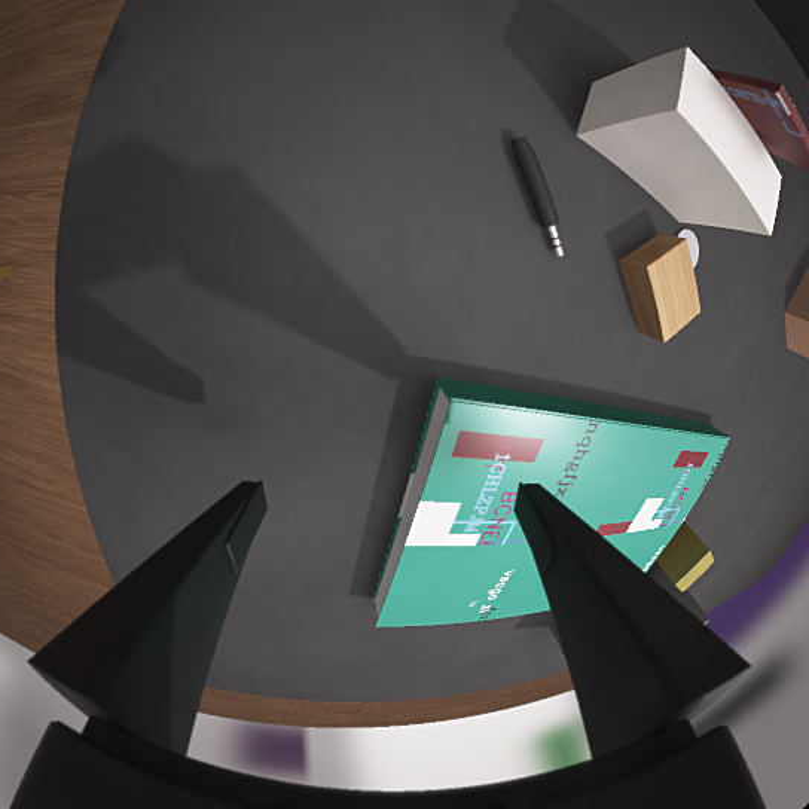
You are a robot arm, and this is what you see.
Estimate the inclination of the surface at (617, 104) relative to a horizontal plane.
90°
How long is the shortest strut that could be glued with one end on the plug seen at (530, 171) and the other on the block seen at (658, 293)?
4 cm
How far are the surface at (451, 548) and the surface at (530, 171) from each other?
17 cm
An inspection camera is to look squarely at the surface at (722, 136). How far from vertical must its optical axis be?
0°
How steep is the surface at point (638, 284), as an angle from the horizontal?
90°
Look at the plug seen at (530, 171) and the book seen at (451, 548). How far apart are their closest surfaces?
6 cm
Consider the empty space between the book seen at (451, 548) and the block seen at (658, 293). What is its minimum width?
4 cm
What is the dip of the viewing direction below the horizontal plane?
62°
